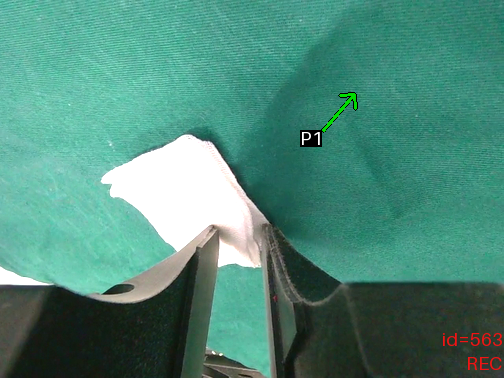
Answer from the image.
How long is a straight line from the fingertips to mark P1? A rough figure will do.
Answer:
82 millimetres
